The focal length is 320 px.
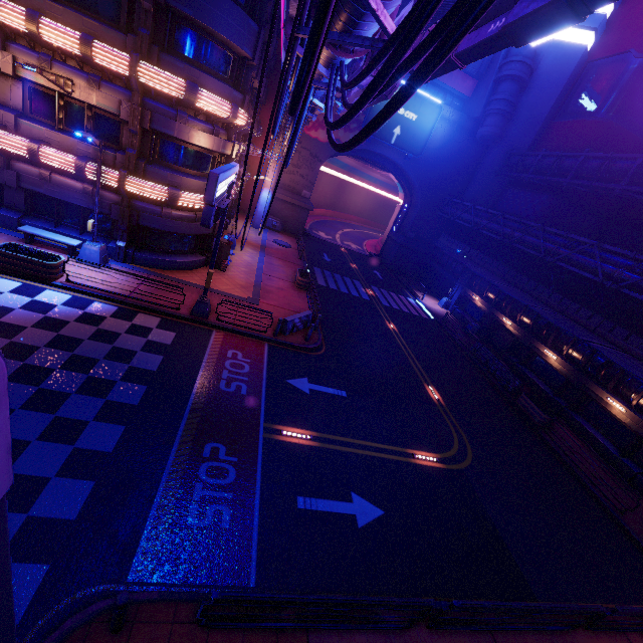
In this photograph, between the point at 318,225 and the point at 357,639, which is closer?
the point at 357,639

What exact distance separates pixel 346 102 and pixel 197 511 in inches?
409

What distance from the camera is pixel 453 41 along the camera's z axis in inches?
91.9

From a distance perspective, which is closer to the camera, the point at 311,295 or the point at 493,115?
the point at 311,295

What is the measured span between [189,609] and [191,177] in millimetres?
17699

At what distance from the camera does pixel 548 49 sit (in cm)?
3291

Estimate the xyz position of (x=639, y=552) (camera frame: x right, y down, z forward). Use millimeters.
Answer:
(13005, 9430, 13148)

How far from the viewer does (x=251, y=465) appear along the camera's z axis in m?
10.0

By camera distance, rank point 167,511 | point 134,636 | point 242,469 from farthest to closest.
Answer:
1. point 242,469
2. point 167,511
3. point 134,636

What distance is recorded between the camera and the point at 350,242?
50156mm

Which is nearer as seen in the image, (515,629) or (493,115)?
(515,629)

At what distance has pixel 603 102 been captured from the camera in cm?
2936

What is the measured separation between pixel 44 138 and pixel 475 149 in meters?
40.0

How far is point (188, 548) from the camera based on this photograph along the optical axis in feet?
24.7

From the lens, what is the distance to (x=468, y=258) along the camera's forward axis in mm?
34312

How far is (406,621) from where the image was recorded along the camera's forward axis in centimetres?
739

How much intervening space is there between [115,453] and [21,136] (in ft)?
50.6

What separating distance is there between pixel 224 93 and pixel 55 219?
10.8 metres

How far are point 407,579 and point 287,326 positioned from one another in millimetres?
11615

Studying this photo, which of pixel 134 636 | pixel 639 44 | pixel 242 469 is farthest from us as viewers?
pixel 639 44

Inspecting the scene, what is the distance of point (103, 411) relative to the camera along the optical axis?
32.1 feet

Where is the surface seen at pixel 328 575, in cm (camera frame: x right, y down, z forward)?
(17, 642, 813)

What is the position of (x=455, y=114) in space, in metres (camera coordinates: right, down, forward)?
(14.69, -22.73, 35.22)
